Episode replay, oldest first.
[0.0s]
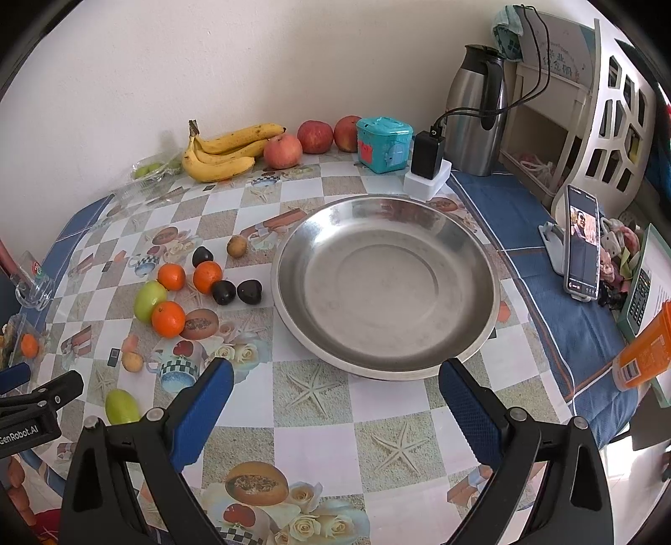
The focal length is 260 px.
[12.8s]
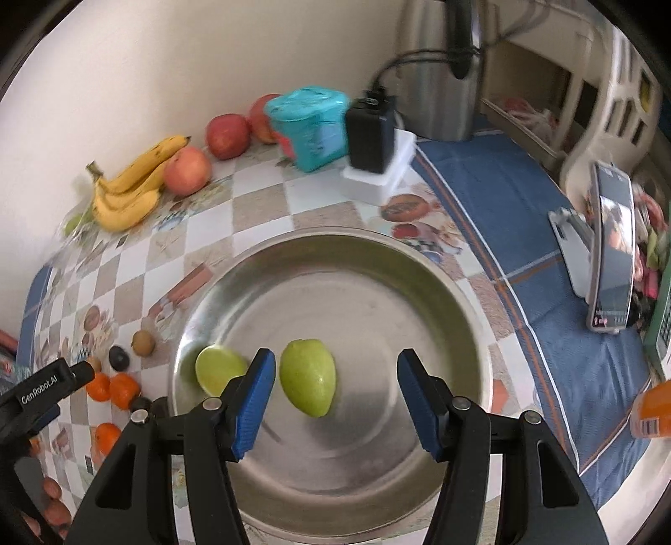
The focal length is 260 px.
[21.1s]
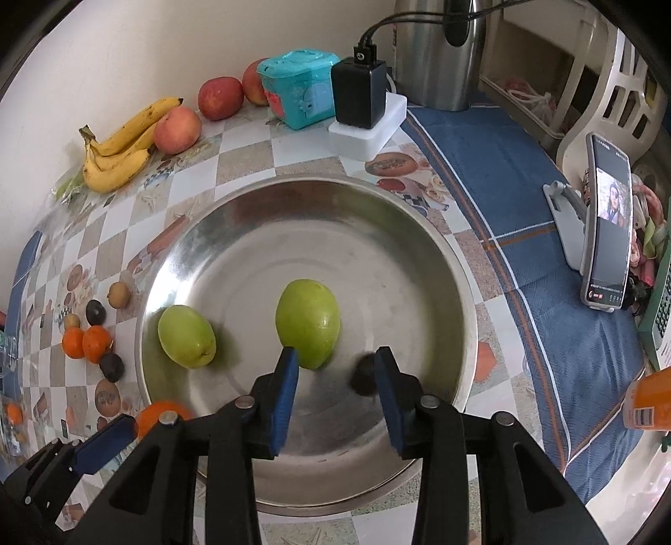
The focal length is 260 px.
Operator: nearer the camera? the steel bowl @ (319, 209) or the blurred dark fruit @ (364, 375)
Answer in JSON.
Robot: {"result": "blurred dark fruit"}
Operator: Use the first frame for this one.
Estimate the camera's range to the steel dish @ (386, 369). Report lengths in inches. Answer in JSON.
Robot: {"result_in": 7.5}
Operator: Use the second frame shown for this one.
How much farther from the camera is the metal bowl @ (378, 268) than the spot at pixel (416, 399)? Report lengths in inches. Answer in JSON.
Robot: {"result_in": 4.5}
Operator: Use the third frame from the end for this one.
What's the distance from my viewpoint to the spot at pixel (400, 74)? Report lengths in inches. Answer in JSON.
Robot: {"result_in": 15.9}
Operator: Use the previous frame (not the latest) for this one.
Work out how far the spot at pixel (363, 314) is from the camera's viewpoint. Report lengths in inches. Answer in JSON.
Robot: {"result_in": 7.9}
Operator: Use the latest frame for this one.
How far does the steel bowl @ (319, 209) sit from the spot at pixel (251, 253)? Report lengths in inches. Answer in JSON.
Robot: {"result_in": 2.5}
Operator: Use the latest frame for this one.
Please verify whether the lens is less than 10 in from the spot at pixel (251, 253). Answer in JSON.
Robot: {"result": true}
